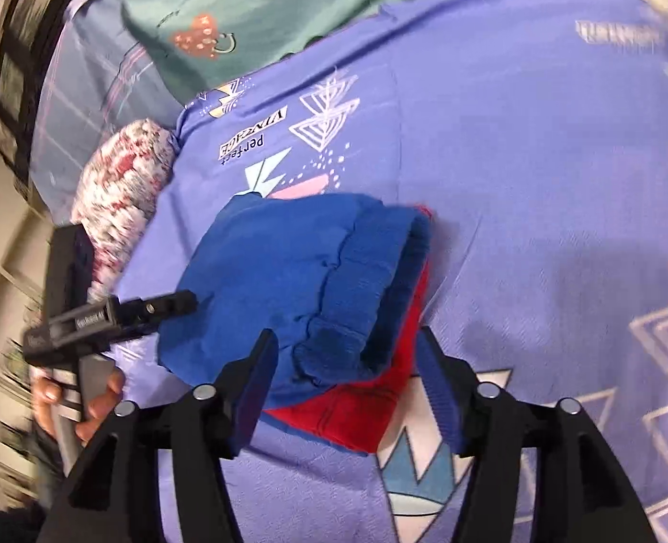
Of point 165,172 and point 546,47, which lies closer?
point 546,47

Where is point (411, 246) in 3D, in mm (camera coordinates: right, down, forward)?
(45, -14, 165)

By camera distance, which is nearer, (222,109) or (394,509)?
(394,509)

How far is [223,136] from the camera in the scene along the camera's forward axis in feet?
1.66

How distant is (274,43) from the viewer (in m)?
0.51

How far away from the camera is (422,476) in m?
0.12

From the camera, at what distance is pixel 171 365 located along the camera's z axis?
206 millimetres

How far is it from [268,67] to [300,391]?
65.6cm

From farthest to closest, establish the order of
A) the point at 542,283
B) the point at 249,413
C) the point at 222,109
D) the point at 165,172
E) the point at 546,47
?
the point at 165,172 → the point at 222,109 → the point at 546,47 → the point at 542,283 → the point at 249,413

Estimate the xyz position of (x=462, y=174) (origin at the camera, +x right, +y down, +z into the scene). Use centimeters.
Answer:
(10.0, -7.5, 20.5)

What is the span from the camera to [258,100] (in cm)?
49.1

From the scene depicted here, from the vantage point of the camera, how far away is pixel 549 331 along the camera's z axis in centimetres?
12.5

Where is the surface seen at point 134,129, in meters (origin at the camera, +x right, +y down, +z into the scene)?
(-0.534, -0.365, 0.579)

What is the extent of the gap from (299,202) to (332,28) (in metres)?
0.50

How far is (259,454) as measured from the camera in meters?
0.17

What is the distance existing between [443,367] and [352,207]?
0.11 m

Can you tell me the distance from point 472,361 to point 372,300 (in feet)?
0.22

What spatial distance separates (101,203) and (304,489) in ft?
2.47

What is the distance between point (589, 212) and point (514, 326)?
0.308 ft

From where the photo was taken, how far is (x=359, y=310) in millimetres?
140

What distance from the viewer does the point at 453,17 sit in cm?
28.6

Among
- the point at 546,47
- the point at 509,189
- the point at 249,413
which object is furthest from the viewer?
the point at 546,47

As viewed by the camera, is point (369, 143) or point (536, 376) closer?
point (536, 376)
